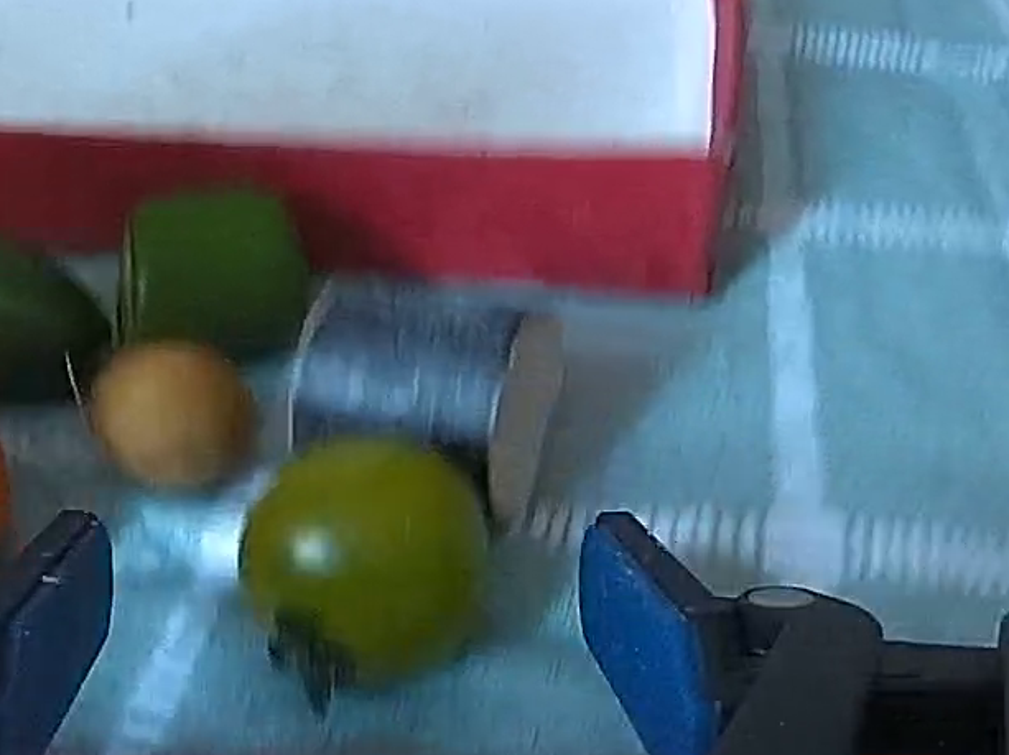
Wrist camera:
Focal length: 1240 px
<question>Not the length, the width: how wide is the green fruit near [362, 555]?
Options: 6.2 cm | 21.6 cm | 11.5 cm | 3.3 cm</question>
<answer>3.3 cm</answer>
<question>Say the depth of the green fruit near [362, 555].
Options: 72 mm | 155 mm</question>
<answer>155 mm</answer>
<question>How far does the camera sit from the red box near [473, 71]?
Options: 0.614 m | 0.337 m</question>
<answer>0.337 m</answer>
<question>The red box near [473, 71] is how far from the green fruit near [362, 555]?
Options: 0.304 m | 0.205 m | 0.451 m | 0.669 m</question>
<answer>0.205 m</answer>
